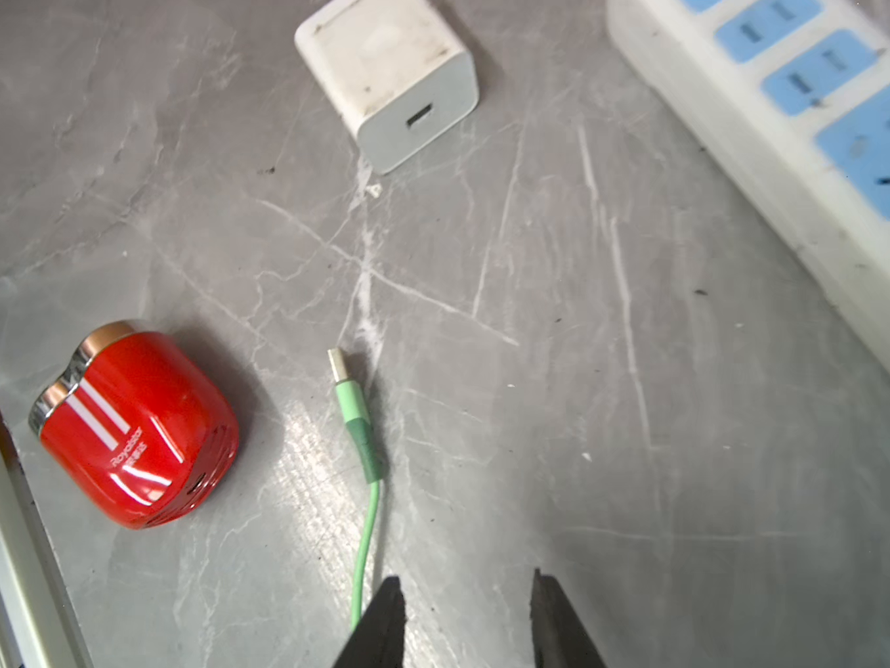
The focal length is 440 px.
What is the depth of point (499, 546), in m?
0.16
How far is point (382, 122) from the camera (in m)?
0.17
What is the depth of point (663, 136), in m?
0.18
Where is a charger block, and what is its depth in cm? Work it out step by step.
Pixel: (383, 52)
Edges: (332, 105), (445, 23)
Span in pixels = √((445 - 332)² + (105 - 23)²) = 140 px
Real span ≈ 5.2 cm
Distance = focal length × real span / span in pixels = 440 × 5.2 / 140 = 16.3 cm
